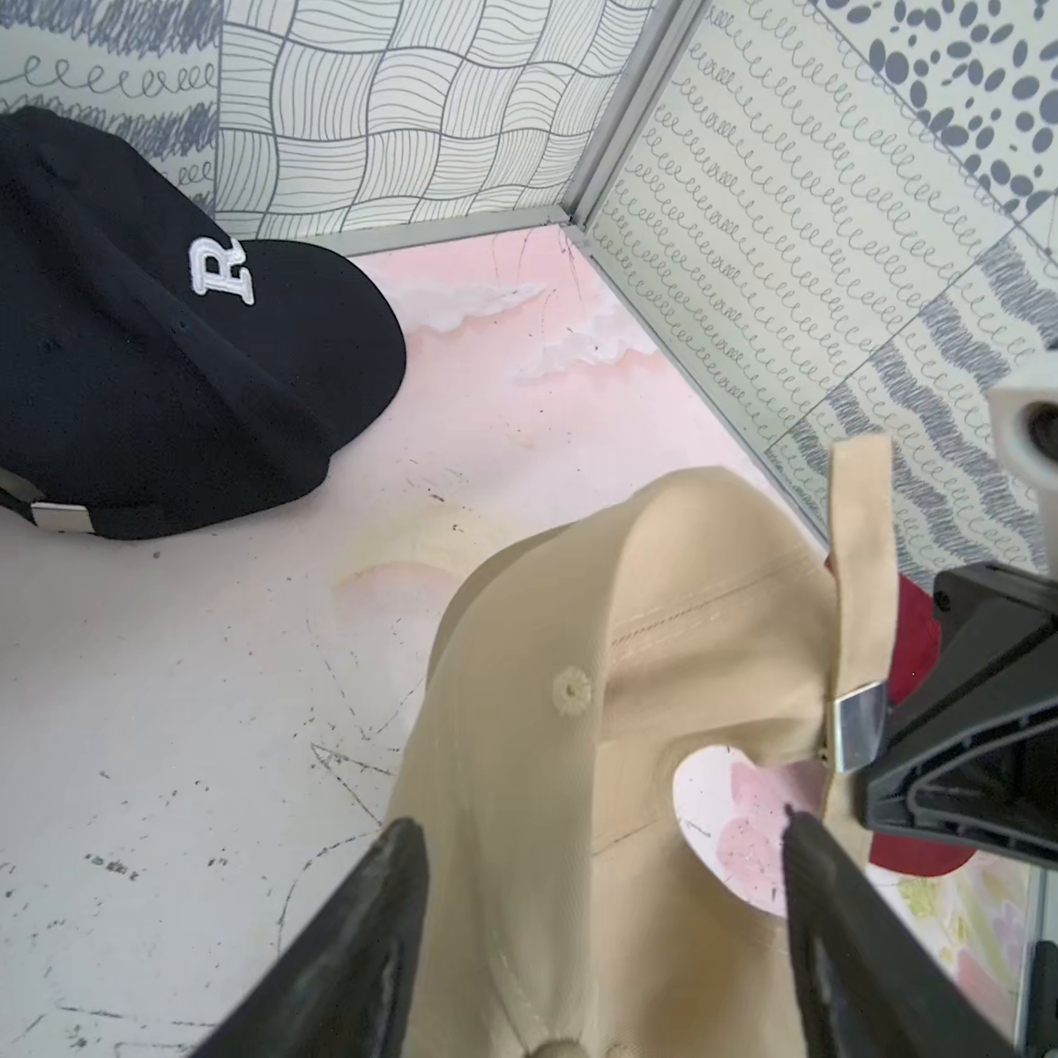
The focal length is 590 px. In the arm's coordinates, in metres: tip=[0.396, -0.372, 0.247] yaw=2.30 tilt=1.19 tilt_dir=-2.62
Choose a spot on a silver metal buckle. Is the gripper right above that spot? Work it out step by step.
Silver metal buckle: at (859, 711)
Where the gripper would land: (355, 954)
Offset right in the image ≈ 0.074 m
Offset up in the image ≈ 0.037 m
Image right, in the arm's axes = (cos(yaw), sin(yaw)) = (cos(2.30), sin(2.30)) = (-0.666, 0.746)
Image up, in the arm's axes = (-sin(yaw), cos(yaw)) = (-0.746, -0.666)
Move = offset right × image right + offset up × image up = 0.074 × (-0.666, 0.746) + 0.037 × (-0.746, -0.666) = (-0.077, 0.031) m
Goal = tip + move = (0.396, -0.372) + (-0.077, 0.031) = (0.319, -0.341) m
Distance to move = √((-0.077)² + 0.031²) = 0.083 m
Lined up (within 0.02 m)? 0.083 ≥ 0.02, so no
